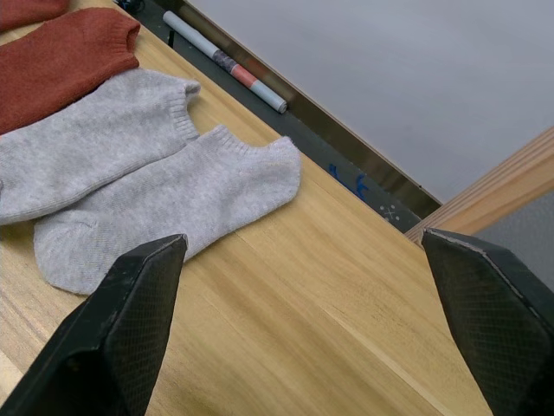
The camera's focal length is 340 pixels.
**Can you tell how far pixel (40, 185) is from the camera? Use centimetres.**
roughly 19.4 cm

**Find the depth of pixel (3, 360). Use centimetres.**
roughly 15.4 cm

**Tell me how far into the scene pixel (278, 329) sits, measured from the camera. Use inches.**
roughly 8.0 in

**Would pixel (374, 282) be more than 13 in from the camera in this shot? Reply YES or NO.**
NO

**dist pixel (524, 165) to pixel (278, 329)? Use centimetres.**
roughly 21.2 cm

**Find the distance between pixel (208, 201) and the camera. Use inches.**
roughly 9.1 in

